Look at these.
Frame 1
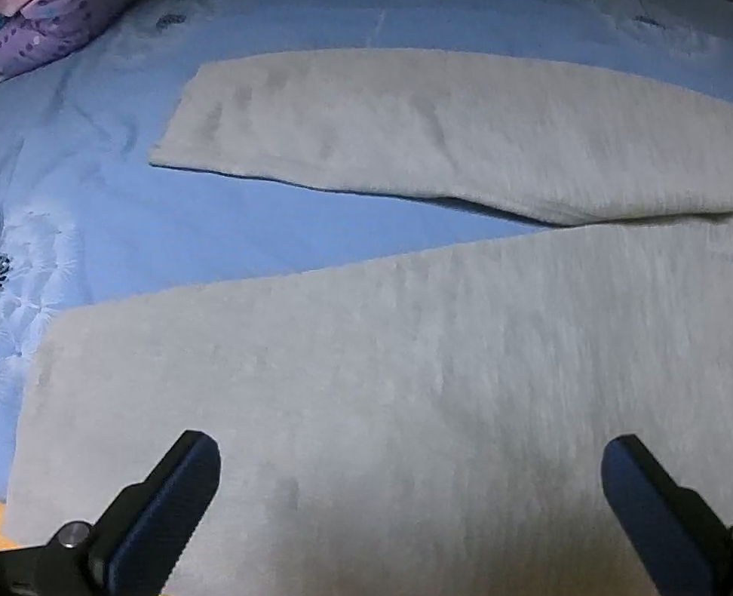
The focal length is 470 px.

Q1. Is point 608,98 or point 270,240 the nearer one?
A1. point 270,240

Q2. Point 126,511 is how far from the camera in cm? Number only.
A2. 7.6

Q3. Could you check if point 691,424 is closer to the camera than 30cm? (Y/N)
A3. Y

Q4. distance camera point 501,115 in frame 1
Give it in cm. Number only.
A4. 30.3

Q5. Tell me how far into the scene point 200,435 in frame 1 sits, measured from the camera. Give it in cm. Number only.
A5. 10.6

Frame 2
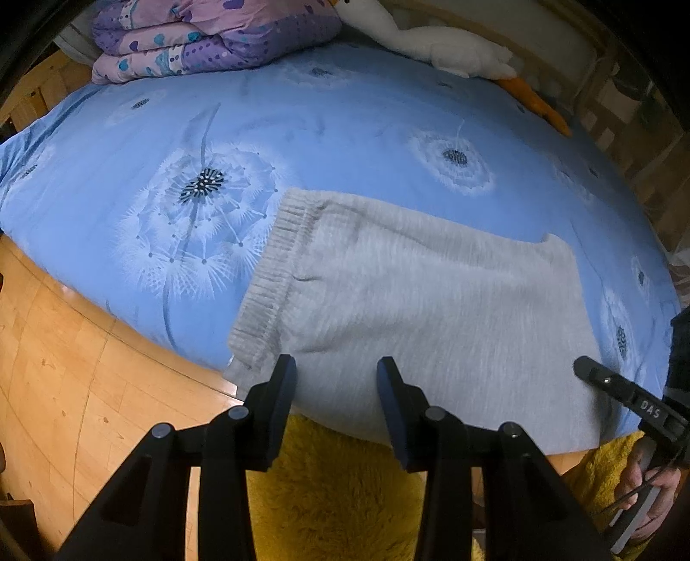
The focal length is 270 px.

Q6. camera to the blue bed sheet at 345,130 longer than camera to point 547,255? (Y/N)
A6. Y

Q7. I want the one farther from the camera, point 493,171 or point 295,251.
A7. point 493,171

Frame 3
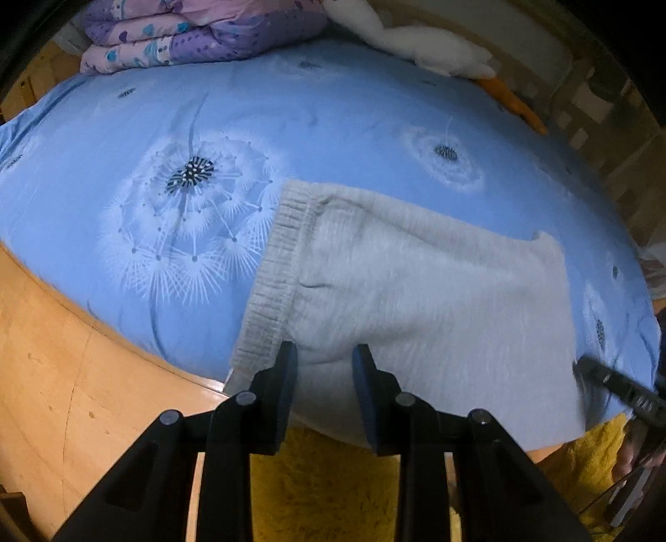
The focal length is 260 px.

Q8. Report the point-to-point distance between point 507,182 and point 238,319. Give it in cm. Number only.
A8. 41.2

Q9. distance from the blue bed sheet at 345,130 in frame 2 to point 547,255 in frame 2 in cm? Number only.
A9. 27.7

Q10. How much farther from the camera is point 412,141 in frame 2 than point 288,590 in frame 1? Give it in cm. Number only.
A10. 14.3

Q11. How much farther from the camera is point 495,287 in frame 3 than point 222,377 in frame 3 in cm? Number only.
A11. 3.0

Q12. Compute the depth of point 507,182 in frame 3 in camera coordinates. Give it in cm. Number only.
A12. 29.8

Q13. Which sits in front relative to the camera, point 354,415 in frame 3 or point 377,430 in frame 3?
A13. point 377,430 in frame 3

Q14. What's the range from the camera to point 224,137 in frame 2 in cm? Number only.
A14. 25.6

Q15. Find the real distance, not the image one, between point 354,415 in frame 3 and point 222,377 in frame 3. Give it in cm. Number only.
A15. 7.7

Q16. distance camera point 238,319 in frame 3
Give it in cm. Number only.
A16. 14.0

